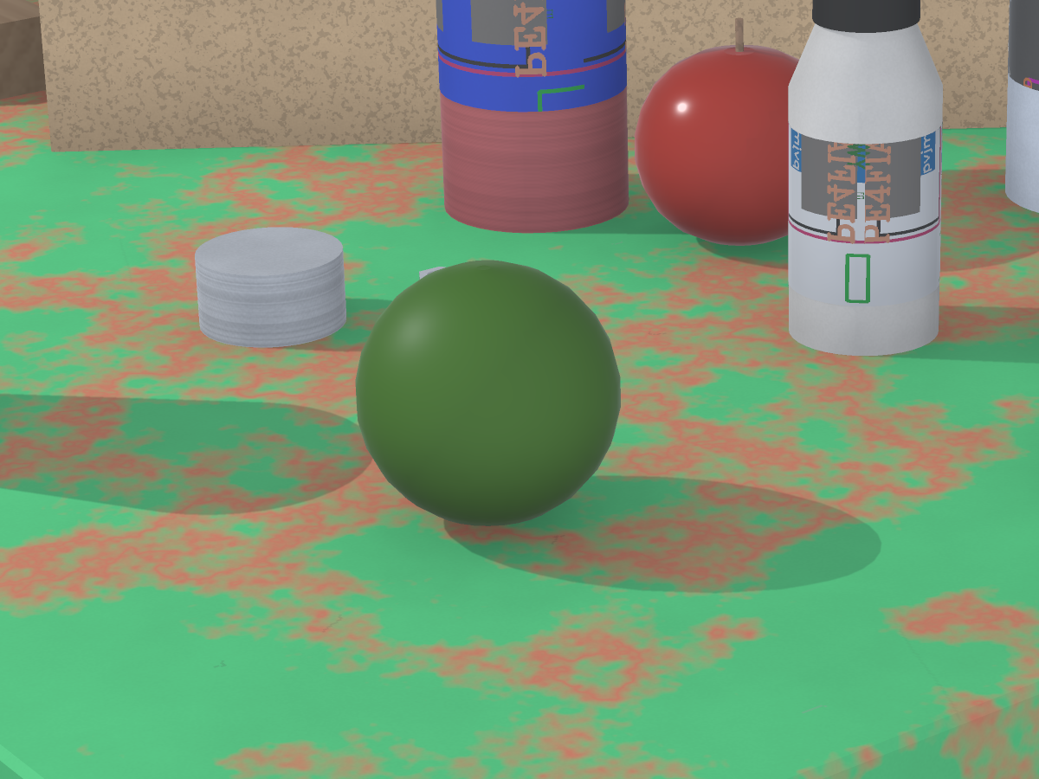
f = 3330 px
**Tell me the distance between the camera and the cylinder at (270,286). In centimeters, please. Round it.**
96

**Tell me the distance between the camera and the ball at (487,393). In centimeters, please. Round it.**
80

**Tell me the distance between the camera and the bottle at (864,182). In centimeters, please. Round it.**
93

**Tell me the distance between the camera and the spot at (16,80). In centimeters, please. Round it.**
122

